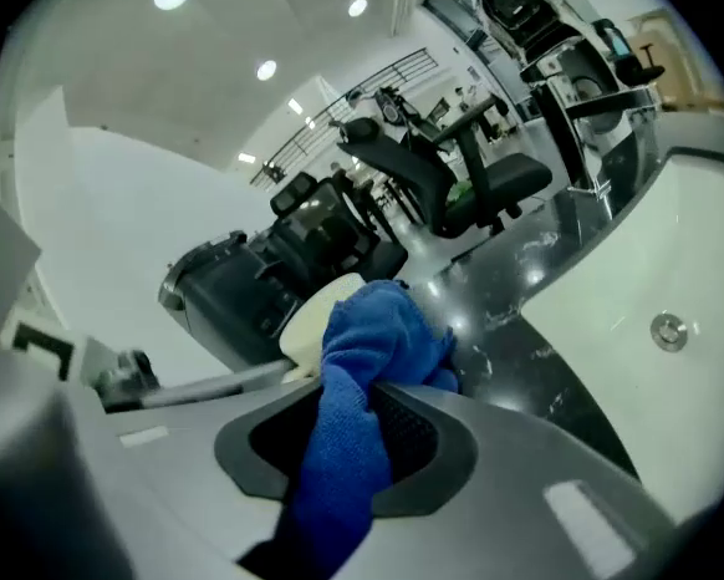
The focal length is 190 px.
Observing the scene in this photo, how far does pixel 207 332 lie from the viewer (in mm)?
678

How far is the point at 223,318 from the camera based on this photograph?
69.0cm

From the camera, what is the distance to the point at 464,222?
0.74 meters

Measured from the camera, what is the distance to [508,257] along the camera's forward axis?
182 millimetres

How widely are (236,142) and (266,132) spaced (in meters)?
0.90

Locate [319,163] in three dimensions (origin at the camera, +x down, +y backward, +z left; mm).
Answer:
(-3451, -4471, 1140)

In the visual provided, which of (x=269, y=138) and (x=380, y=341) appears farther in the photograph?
(x=269, y=138)

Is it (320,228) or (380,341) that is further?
(320,228)

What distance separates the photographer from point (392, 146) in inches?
33.56

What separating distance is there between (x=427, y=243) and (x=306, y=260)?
3.812 feet

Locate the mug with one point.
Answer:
(310, 320)

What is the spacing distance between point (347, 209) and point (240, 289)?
73.3 cm

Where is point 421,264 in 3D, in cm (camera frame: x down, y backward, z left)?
(-20.9, -151.0, -48.7)

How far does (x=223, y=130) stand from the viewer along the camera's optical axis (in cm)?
338.2

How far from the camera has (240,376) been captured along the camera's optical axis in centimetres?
10.0

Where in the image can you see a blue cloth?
(373,345)

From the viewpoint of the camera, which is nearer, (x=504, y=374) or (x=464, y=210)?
(x=504, y=374)

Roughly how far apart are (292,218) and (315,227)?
17.3cm

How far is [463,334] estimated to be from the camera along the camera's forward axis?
6.23 inches
